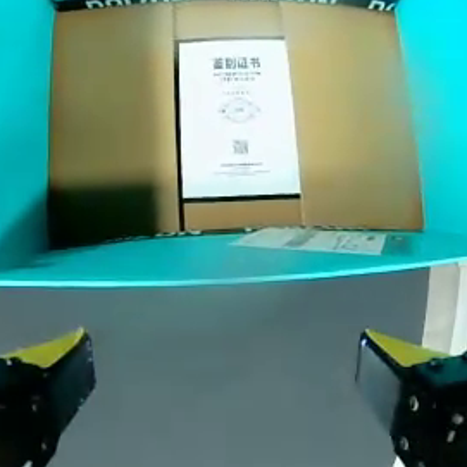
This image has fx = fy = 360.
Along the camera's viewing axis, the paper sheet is 34.4 cm out.
